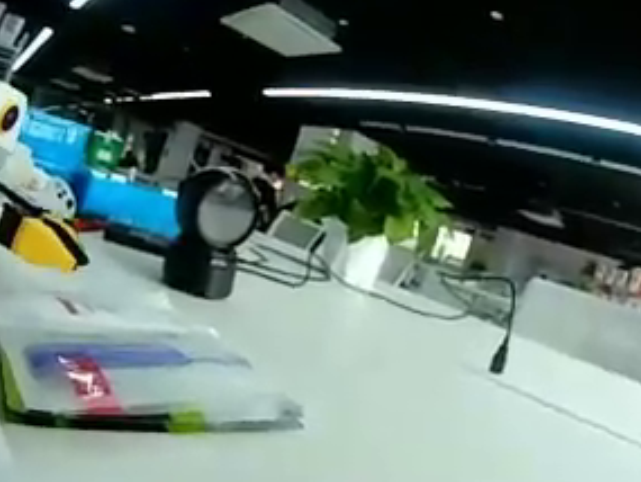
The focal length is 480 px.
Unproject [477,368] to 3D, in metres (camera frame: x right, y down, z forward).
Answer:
(0.191, 0.155, 0.545)

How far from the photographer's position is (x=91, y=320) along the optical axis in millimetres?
266

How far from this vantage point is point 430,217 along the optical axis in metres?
0.999

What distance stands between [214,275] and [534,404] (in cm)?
35.9

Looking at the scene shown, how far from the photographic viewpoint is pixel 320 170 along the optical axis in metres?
1.010

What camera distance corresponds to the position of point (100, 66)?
18.067 feet

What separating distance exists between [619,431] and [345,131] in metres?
5.224

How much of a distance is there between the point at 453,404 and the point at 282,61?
515.0cm

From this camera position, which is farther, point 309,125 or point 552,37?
point 309,125

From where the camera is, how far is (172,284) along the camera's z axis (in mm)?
483

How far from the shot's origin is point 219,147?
5.454 metres

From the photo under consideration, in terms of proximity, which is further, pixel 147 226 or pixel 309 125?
pixel 309 125

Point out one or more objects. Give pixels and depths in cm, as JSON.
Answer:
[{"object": "green plant", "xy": [367, 197], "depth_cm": 98.8}]

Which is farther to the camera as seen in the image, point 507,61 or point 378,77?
point 378,77

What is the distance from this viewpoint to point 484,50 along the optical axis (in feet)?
11.663

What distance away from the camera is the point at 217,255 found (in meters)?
0.499

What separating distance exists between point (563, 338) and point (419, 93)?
370.1 centimetres

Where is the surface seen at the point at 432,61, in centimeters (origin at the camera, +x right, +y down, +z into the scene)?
(99.0, -165.6, 407.8)
